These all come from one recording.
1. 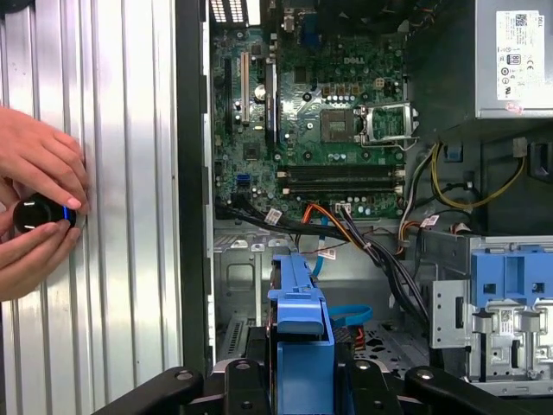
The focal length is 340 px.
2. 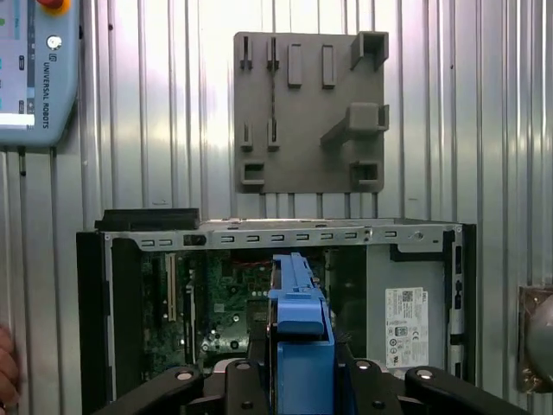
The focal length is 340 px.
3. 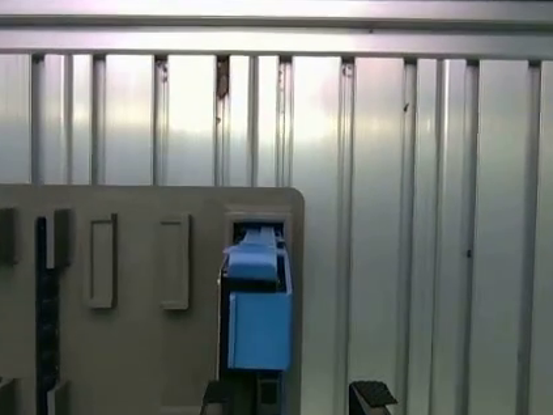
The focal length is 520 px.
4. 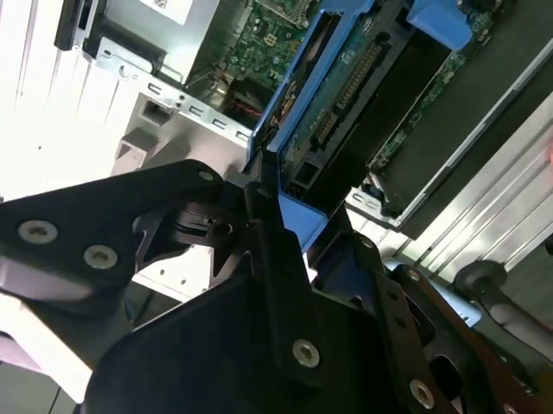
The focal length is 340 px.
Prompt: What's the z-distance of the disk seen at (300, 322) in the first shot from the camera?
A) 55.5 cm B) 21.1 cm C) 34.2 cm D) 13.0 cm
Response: D)

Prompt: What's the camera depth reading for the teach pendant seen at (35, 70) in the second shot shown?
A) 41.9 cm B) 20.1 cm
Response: A)

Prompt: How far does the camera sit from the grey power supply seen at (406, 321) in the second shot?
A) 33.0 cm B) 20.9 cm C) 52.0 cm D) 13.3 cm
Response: A)

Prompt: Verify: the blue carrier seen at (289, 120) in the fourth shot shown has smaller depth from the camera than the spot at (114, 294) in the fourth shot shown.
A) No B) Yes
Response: A)

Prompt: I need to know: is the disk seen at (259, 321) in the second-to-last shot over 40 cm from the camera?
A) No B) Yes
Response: A)

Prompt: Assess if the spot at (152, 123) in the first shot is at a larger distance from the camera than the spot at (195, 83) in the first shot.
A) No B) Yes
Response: B)

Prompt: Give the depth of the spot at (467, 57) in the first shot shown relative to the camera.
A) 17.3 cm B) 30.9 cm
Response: B)

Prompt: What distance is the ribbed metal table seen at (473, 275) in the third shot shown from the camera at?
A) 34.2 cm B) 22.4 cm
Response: A)

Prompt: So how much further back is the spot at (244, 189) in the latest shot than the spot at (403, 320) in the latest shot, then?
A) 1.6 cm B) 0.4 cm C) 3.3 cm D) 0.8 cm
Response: C)

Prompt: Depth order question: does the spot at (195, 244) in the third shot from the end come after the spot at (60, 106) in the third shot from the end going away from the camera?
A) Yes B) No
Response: B)

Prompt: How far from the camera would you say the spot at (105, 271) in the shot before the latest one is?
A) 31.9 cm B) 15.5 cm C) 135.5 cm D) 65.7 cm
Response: A)

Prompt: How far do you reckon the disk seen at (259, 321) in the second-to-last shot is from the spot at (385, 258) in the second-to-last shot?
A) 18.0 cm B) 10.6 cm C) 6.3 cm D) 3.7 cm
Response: A)

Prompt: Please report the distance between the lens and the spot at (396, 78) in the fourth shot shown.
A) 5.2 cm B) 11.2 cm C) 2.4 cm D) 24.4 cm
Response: B)

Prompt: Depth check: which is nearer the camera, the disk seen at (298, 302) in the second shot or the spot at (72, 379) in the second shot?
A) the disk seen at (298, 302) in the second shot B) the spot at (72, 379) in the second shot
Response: A)

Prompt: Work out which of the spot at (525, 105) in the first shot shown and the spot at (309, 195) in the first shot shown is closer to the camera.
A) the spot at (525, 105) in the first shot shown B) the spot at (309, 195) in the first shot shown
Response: A)

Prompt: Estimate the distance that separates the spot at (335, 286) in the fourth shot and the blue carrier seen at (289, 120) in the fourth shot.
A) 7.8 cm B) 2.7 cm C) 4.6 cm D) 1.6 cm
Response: A)

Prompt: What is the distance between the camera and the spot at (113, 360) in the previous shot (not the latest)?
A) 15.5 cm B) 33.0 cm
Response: B)

